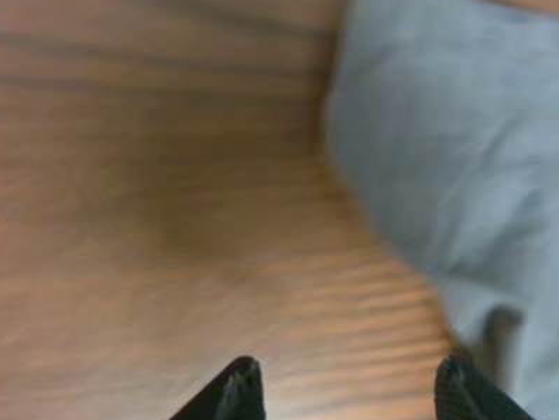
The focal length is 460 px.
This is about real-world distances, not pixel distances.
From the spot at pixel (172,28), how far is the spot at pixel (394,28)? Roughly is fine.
Approx. 8 centimeters
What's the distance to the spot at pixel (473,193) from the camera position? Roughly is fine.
Approx. 18 centimeters
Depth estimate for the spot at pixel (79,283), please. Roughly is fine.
Approx. 16 centimeters
